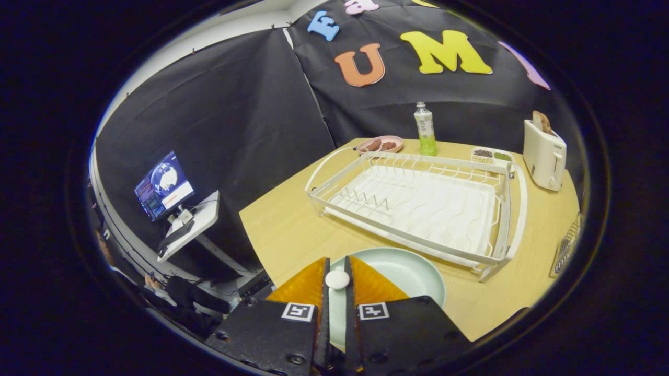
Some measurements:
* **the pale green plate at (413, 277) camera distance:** 7.6 inches
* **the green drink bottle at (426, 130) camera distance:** 18.4 inches
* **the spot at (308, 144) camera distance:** 40.5 inches
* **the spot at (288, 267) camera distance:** 10.8 inches
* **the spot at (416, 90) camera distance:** 22.3 inches
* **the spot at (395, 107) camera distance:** 27.6 inches
